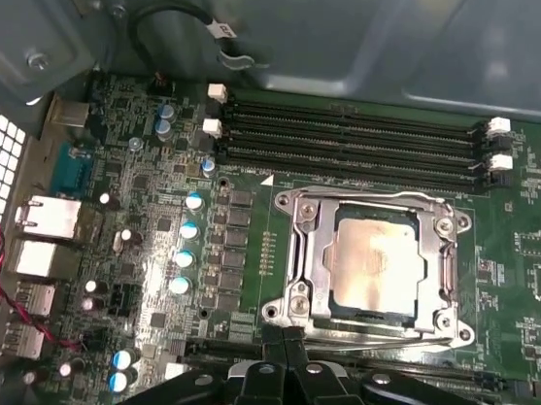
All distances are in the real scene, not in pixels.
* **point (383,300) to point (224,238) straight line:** 8.1 centimeters
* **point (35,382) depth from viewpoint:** 16.5 centimeters
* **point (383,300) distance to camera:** 18.3 centimeters
